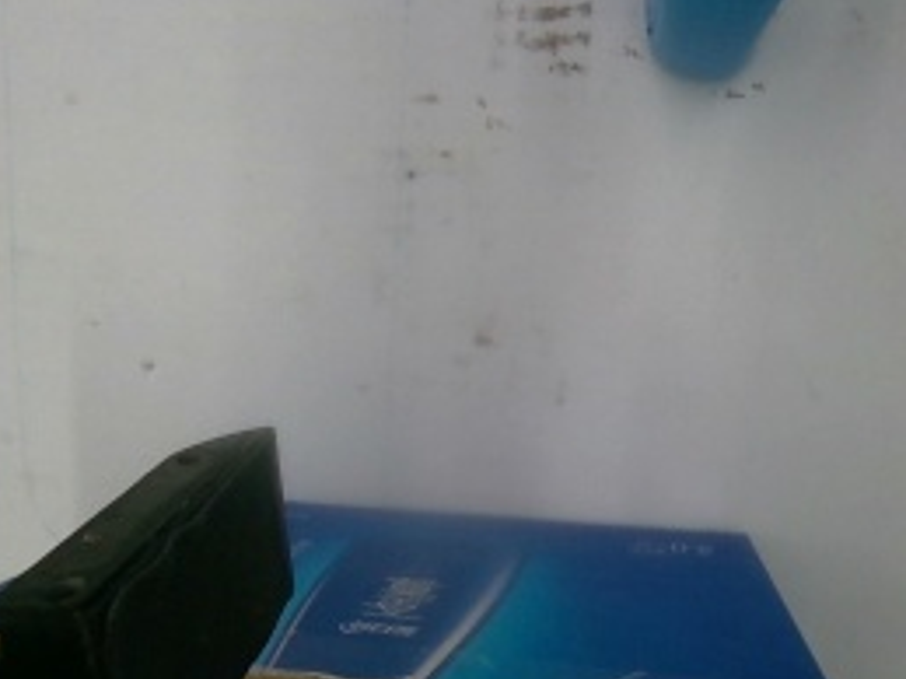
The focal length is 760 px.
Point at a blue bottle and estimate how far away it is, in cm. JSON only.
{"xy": [687, 33], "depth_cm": 28.8}
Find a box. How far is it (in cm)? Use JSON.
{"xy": [526, 673], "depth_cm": 19.3}
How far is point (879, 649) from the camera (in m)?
0.332
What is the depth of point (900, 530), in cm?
32.5
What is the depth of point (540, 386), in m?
0.328
